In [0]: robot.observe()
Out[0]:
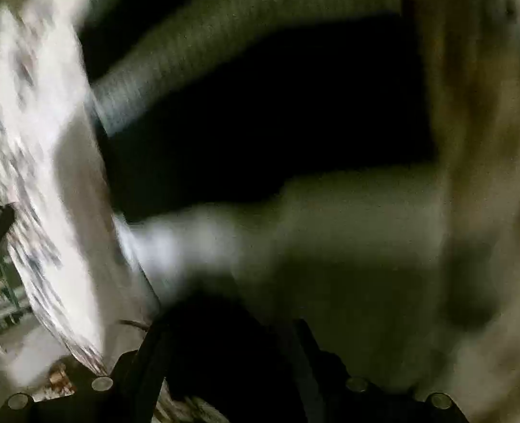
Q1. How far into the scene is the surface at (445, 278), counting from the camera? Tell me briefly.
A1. Approximately 3.6 in.

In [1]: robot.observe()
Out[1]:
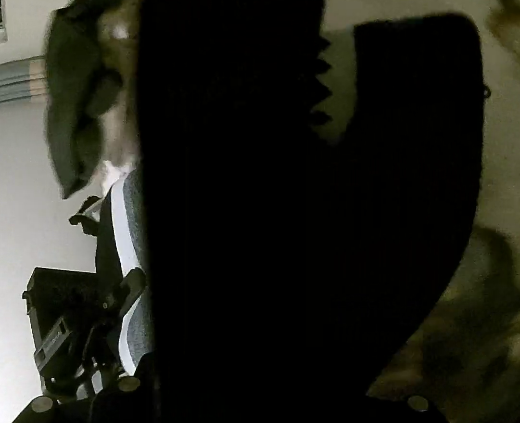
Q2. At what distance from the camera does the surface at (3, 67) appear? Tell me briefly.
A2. 52.7 in, roughly.

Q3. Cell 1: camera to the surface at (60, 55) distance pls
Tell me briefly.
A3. I'd estimate 10.3 in.

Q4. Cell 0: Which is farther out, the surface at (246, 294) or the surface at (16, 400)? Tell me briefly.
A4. The surface at (246, 294) is further away.

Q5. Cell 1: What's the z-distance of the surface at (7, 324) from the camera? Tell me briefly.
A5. I'd estimate 49.9 in.

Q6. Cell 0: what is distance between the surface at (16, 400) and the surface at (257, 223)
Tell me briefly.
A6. I'd say 4.5 in.

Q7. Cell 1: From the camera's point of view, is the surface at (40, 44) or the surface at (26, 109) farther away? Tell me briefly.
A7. The surface at (26, 109) is the farther one.

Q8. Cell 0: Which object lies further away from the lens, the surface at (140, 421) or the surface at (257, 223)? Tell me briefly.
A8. That's the surface at (257, 223).

